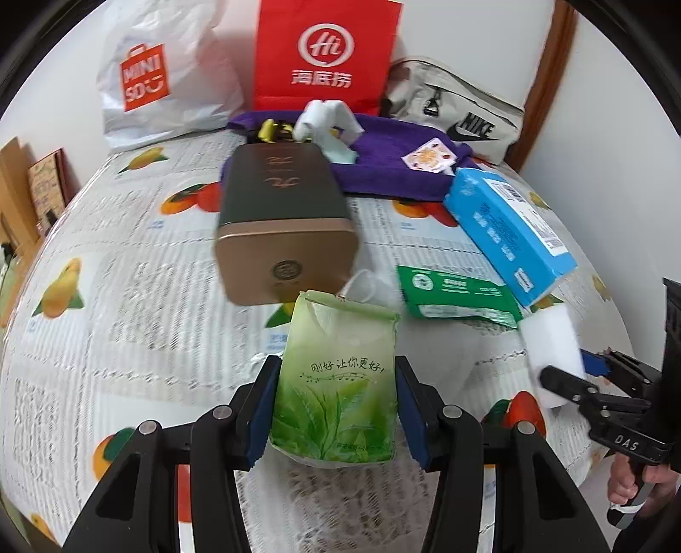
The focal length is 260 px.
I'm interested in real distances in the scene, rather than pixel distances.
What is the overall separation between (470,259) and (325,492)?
0.785ft

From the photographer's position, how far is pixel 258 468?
0.109 m

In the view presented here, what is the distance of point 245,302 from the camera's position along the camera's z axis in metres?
0.164

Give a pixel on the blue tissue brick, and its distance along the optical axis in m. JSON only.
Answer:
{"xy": [507, 226], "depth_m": 0.206}

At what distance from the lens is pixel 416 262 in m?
0.220

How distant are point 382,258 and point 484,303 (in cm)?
9.6

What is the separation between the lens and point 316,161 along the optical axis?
6.91 inches

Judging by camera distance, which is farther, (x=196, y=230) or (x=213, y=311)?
(x=196, y=230)

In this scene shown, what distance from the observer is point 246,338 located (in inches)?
6.04

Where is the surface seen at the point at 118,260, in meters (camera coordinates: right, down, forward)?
(-0.189, -0.031, 0.167)

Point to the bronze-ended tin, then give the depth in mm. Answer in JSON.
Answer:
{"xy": [283, 221], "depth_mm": 130}

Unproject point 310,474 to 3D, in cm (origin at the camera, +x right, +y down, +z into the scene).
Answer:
(-1.3, 9.3, 11.3)

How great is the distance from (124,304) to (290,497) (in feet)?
0.554

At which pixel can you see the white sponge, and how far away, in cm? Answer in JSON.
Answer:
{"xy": [553, 345], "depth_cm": 14.7}

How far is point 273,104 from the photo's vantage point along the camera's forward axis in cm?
35.5

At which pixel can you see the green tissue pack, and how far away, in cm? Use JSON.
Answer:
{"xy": [339, 379], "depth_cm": 10.4}

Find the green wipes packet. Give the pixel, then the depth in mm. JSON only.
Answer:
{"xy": [456, 296], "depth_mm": 199}

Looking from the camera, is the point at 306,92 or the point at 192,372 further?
the point at 306,92

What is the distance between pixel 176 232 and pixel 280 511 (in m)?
0.223

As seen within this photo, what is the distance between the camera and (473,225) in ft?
0.810

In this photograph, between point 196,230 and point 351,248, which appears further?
point 196,230

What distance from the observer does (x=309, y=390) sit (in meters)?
0.101
